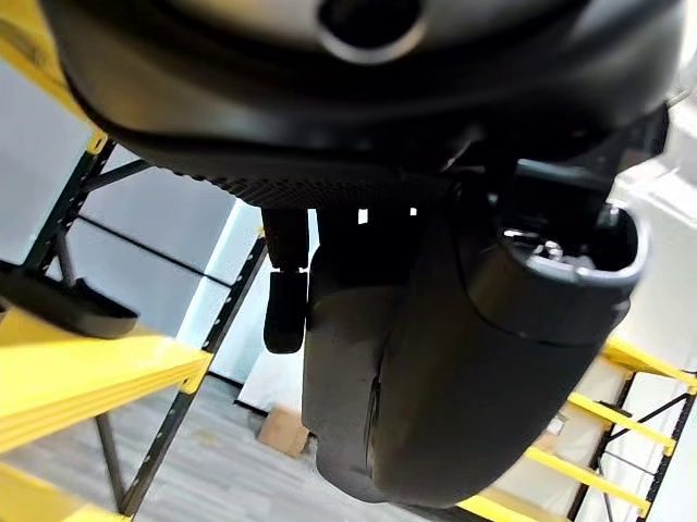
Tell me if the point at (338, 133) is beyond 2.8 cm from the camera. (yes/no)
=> yes
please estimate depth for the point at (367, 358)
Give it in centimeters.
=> about 10.1 cm
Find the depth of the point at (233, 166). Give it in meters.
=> about 0.062 m
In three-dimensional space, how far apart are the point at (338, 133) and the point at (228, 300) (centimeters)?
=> about 79.1 cm
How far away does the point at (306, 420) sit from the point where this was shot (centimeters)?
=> about 14.1 cm
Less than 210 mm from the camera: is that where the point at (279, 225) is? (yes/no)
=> yes
